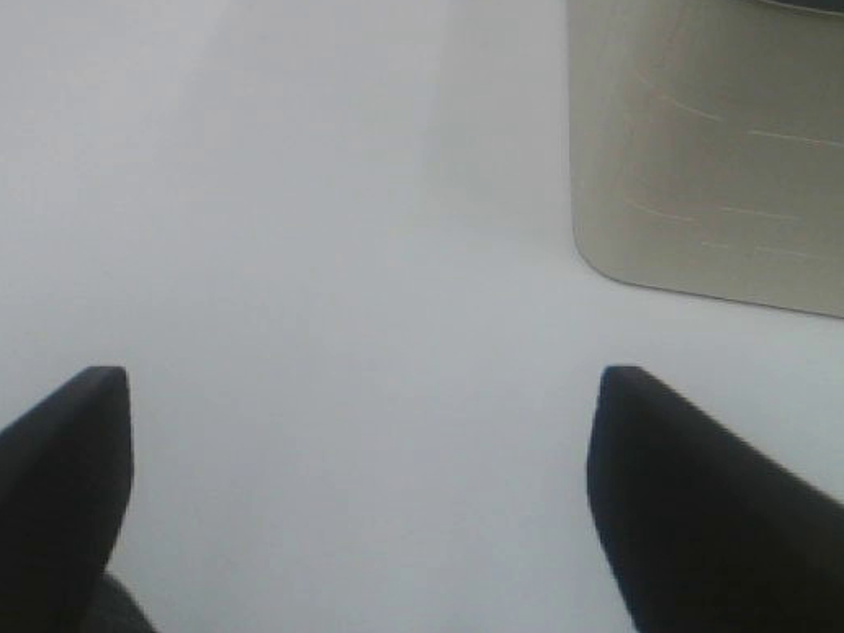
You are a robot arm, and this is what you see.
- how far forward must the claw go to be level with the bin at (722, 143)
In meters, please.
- Around 0.24 m
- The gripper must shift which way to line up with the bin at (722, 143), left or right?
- Right
